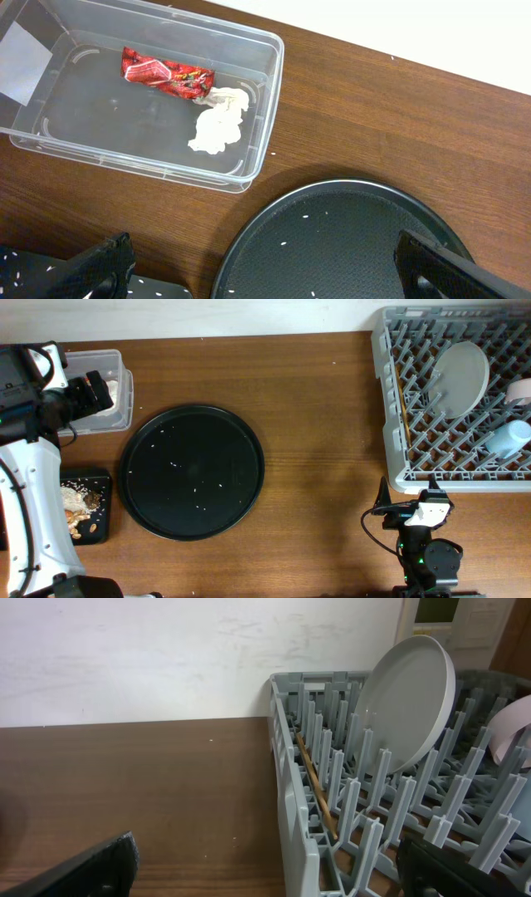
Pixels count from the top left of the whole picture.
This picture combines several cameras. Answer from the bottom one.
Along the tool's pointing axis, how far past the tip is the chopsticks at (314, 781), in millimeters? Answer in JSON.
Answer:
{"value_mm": 245}
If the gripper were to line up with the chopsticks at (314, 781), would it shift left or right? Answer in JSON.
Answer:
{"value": "right"}
